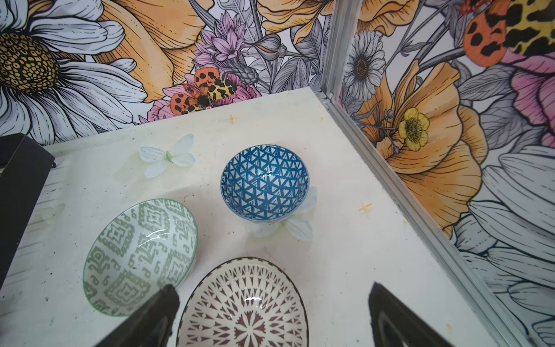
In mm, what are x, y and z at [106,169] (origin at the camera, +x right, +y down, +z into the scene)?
(-306, -21, 358)

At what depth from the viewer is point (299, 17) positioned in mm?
392

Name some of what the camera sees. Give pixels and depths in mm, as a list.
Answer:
- aluminium corner post (339, 60): 449 mm

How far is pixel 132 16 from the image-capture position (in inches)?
12.51

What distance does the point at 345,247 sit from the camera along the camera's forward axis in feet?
0.876

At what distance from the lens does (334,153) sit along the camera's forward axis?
1.180ft

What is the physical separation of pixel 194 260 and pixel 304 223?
0.504 feet

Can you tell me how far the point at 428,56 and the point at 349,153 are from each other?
6.49 inches

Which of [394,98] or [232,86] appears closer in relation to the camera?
[394,98]

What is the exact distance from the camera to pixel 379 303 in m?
0.084

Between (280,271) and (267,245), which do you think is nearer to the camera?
(280,271)

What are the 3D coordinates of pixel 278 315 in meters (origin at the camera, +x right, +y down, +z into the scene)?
(0.007, 0.133, 0.207)

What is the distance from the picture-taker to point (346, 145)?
370mm

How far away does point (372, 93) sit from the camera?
39.9cm

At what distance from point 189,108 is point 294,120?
0.819 feet

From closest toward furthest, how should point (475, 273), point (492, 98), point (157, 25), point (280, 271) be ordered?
point (280, 271), point (492, 98), point (475, 273), point (157, 25)

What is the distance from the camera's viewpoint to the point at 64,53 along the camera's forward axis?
0.324m

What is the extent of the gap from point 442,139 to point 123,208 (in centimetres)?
50.1
